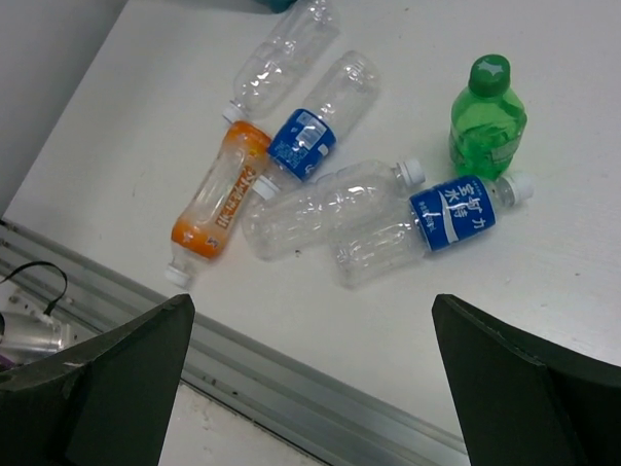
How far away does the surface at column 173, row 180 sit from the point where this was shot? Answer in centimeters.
About 60.2 centimeters from the camera.
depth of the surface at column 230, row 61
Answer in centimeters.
Roughly 64.5 centimeters.
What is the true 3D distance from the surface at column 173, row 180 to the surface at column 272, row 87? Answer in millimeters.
Around 199 millimeters, point to point.
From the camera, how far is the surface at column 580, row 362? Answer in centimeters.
Somewhere near 8.0 centimeters.
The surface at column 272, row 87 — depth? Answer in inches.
I'd estimate 22.6 inches.
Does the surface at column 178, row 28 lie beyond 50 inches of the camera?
No
